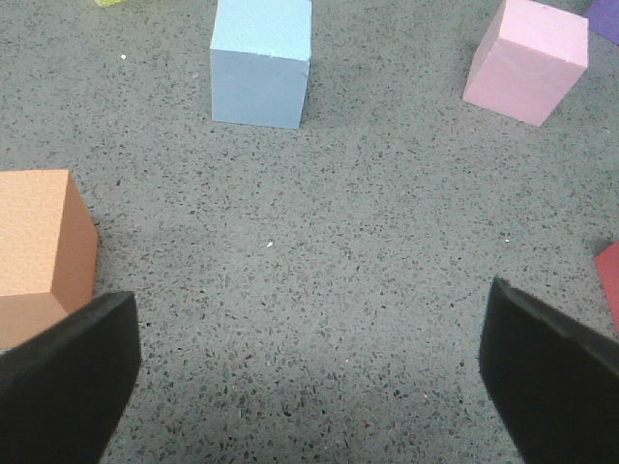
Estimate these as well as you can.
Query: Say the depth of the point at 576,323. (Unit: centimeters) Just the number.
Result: 7.8
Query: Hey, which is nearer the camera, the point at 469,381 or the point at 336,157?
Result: point at 469,381
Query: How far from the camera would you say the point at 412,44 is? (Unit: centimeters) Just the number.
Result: 40.1
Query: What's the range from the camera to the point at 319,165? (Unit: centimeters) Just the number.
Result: 31.6
